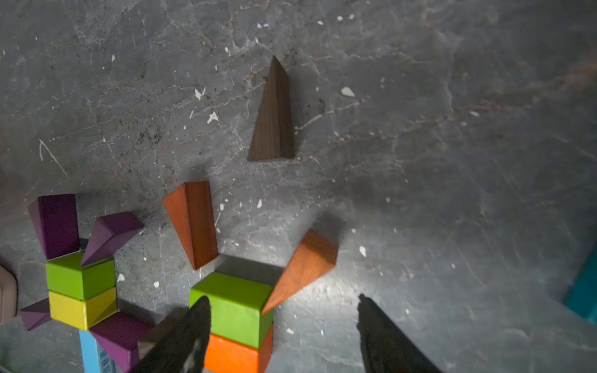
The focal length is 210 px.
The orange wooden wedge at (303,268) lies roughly 4.0 centimeters from the fingertips.
